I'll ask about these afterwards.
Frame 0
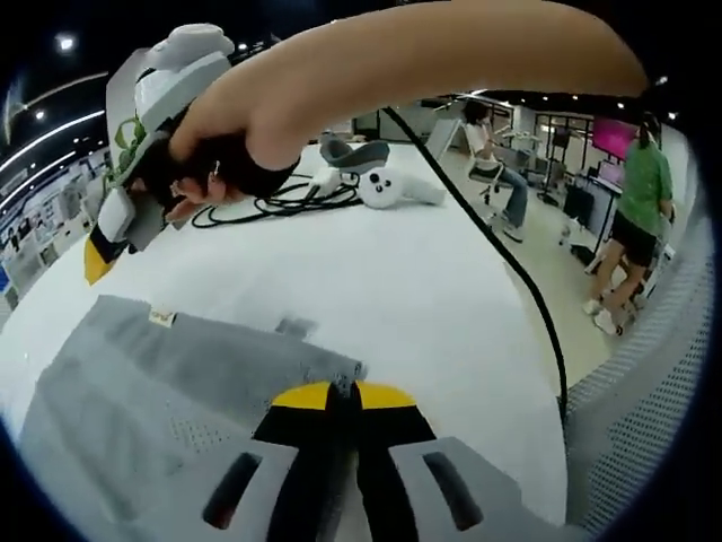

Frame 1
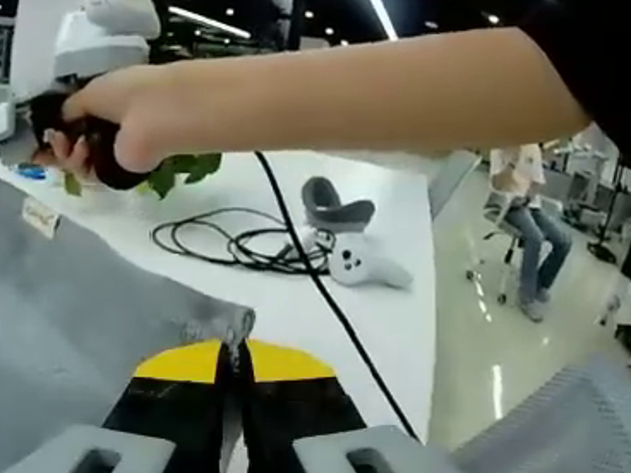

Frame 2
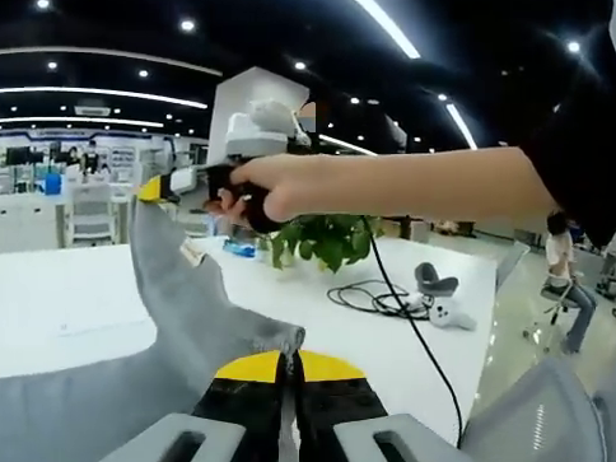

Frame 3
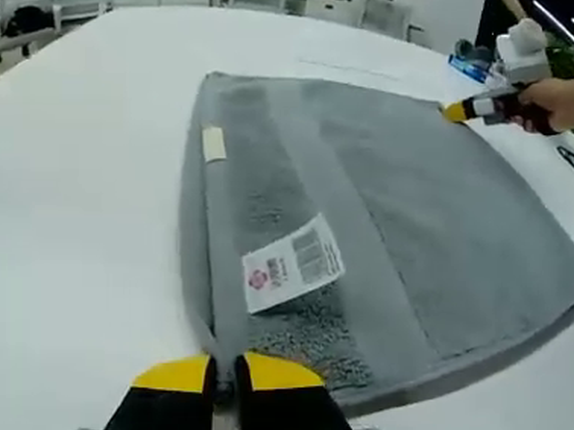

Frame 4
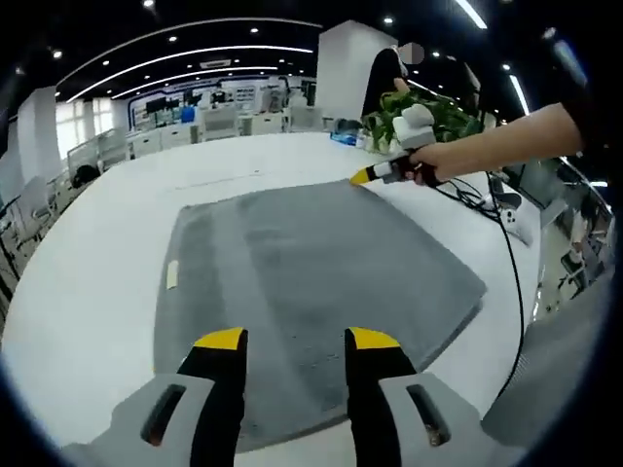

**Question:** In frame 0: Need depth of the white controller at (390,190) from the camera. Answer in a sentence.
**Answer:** The camera sees the white controller at (390,190) at a depth of 33.4 cm.

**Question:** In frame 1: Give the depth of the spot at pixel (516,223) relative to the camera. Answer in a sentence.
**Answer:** The z-distance from the camera to the spot at pixel (516,223) is 223.1 cm.

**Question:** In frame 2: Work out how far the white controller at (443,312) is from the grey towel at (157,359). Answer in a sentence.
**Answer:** A straight line from the white controller at (443,312) to the grey towel at (157,359) would be 65.0 cm long.

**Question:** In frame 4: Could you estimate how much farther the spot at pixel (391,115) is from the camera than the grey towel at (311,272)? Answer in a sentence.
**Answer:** The difference in camera distance, the spot at pixel (391,115) minus the grey towel at (311,272), is 32.9 cm.

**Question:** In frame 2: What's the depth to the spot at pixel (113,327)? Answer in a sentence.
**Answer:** The depth of the spot at pixel (113,327) is 40.9 cm.

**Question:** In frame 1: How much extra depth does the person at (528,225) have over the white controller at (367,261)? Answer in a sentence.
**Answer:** From the camera, the person at (528,225) is more distant than the white controller at (367,261) by 162.1 cm.

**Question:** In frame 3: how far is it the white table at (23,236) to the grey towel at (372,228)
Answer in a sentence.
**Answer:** A straight line from the white table at (23,236) to the grey towel at (372,228) would be 20.8 cm long.

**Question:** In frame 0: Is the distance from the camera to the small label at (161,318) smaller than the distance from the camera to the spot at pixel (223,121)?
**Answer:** no

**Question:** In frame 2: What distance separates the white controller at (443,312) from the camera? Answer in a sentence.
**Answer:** The range from the camera to the white controller at (443,312) is 61.3 cm.

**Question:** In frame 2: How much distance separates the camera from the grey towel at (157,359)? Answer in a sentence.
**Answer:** Measured from the camera, the grey towel at (157,359) is 35.6 cm away.

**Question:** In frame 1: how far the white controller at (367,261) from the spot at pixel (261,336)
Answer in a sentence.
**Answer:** As the crow flies, the white controller at (367,261) to the spot at pixel (261,336) is 22.3 cm.

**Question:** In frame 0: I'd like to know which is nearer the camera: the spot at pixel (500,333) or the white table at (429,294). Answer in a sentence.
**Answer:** Checking the spot at pixel (500,333) against the white table at (429,294), the one with less depth is the spot at pixel (500,333).

